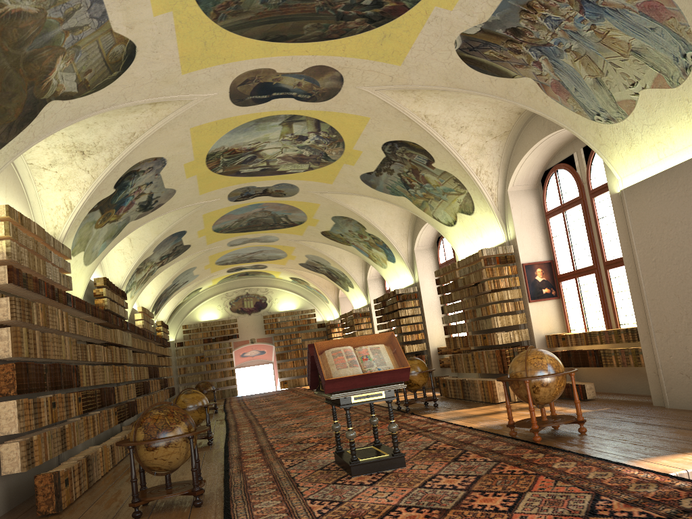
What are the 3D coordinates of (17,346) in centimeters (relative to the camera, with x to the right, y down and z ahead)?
(-501, 114, 915)

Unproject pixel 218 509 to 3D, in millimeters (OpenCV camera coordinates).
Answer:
(-1641, 3072, 7720)

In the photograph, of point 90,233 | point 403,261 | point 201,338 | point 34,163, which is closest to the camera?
point 34,163

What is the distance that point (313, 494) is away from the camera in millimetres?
7715

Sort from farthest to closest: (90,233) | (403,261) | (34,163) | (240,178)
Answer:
(403,261) → (240,178) → (90,233) → (34,163)

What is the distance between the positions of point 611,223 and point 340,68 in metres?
6.66

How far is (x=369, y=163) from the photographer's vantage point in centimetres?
1721

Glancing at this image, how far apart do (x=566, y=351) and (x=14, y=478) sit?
38.2 feet

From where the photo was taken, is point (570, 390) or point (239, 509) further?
point (570, 390)

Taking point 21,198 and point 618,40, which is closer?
point 618,40

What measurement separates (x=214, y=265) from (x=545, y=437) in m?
24.9

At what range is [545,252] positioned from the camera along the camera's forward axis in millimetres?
15351

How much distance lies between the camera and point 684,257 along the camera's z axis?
32.0 feet

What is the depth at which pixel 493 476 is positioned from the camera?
23.9 ft

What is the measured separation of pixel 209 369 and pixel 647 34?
32.6m

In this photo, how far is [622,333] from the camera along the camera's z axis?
12.0 m

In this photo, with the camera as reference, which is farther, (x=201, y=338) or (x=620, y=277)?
(x=201, y=338)

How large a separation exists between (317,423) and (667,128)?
1062 centimetres

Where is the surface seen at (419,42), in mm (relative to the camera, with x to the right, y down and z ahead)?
(1349, -4219, 11027)

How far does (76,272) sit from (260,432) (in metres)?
6.22

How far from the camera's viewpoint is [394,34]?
1087cm

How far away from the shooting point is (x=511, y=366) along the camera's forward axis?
9.69 metres

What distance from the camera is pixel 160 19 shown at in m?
9.13
